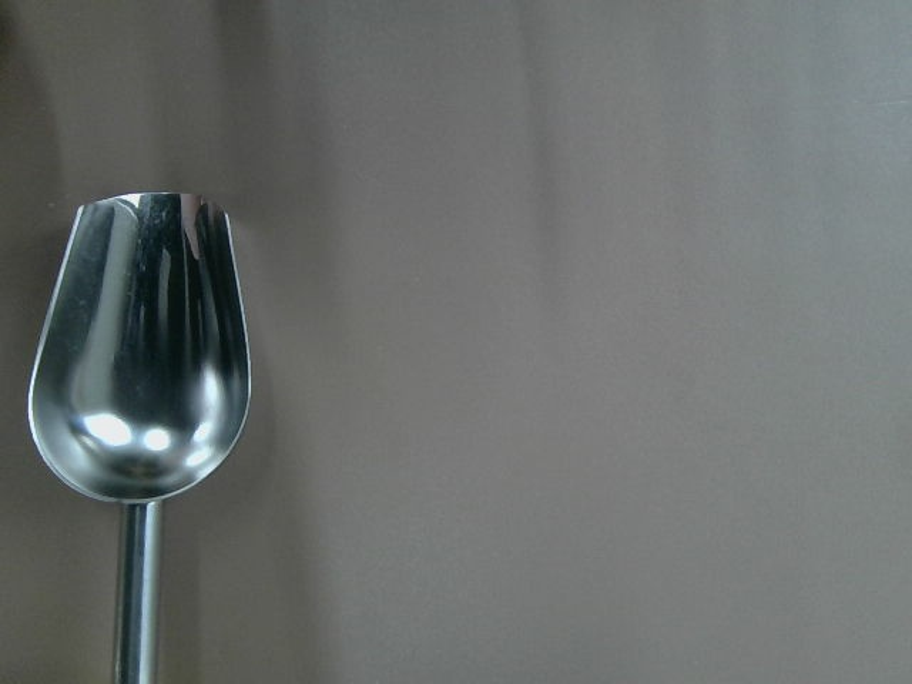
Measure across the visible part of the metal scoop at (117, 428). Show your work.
Physical span ≈ 9.0 cm
Edge pixels: (27, 402), (222, 460)
Apparent span = √((222 - 27)² + (460 - 402)²) = 203 px
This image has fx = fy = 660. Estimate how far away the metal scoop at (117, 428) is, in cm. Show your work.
Distance from the camera = focal length · physical span / apparent span = 660 · 9.0 / 203 = 29.3 cm
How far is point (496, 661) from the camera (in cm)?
35.7
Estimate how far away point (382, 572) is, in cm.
35.0
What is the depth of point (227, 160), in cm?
33.1
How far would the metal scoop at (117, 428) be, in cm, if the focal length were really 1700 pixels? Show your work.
Distance from the camera = focal length · physical span / apparent span = 1700 · 9.0 / 203 = 75.4 cm
